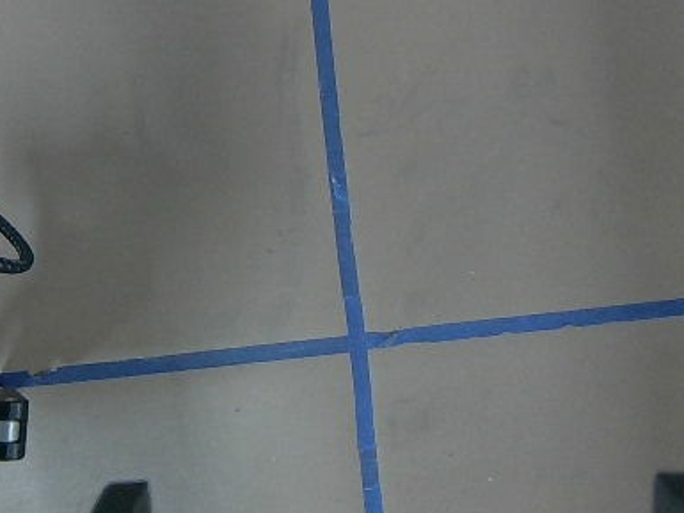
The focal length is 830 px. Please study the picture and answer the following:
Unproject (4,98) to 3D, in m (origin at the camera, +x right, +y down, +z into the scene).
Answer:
(-0.195, -0.091, 0.471)

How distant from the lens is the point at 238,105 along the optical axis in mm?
474

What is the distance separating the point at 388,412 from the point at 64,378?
7.42 inches

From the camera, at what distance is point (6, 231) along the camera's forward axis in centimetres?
47.1

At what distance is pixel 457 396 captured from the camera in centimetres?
48.8

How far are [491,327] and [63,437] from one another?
256mm

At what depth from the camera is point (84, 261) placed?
479mm

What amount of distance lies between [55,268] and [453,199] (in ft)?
0.77

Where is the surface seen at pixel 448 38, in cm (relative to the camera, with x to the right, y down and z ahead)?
(6.2, -12.7, 47.3)

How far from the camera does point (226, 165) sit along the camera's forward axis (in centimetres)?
47.6

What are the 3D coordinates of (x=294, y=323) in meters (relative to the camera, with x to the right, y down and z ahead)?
(-0.028, 0.039, 0.483)

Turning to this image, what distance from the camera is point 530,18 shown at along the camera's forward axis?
47.3 cm

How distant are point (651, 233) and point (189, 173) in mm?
271

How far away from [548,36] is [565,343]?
0.18 m

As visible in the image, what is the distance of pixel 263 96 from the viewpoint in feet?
1.55

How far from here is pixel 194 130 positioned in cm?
47.4

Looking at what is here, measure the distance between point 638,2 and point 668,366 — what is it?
213mm

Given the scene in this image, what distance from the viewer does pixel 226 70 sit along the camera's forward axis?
472 millimetres
